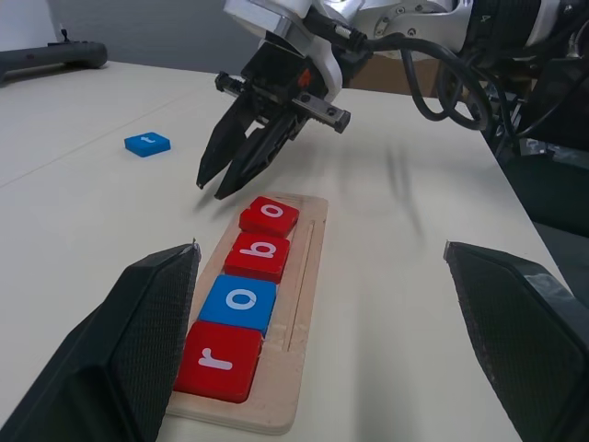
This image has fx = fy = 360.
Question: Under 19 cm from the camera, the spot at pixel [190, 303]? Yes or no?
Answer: yes

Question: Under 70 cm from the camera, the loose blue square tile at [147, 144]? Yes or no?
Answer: yes

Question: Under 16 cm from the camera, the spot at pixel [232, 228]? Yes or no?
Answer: no

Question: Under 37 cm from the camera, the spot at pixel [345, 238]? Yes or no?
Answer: yes

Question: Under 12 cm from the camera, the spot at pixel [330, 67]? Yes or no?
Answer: no

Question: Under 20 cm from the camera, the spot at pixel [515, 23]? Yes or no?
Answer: no

